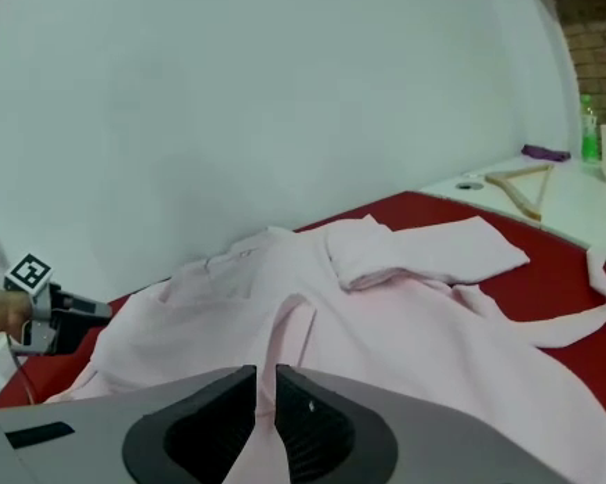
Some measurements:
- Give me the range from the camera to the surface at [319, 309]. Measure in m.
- Maybe 0.214m.
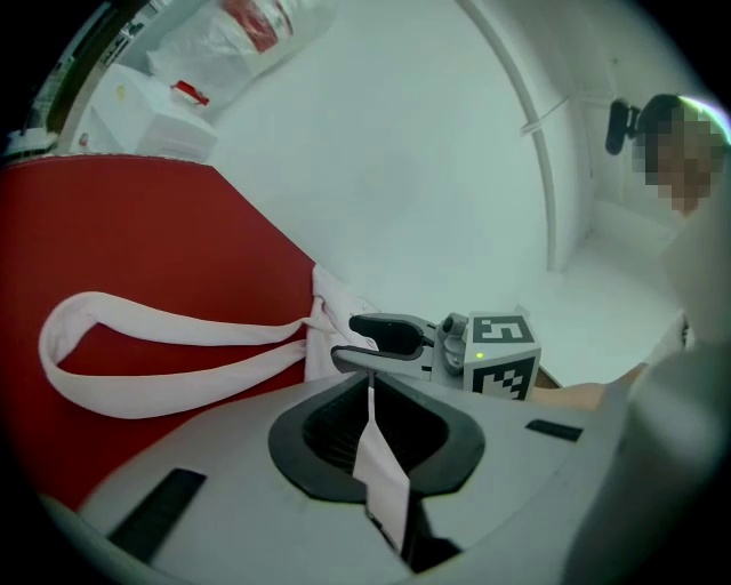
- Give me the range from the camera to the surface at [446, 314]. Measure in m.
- Maybe 0.945m.
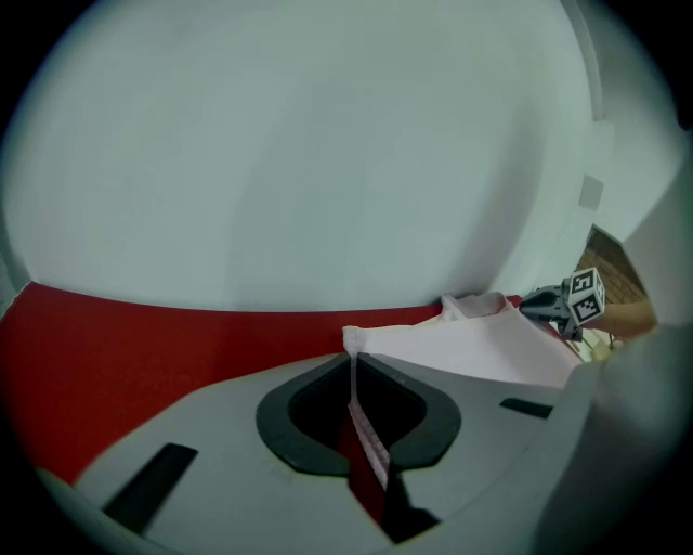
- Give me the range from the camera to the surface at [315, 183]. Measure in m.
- Maybe 0.106m.
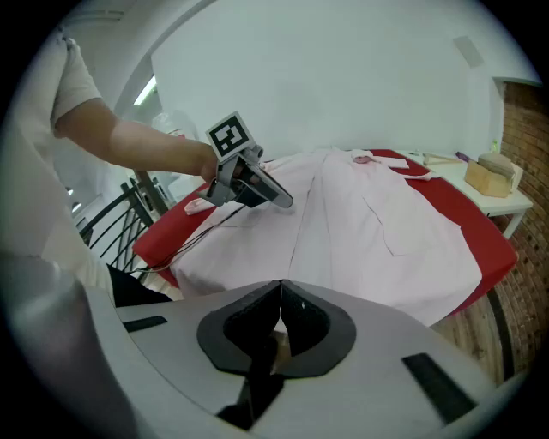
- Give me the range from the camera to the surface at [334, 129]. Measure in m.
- Maybe 0.617m.
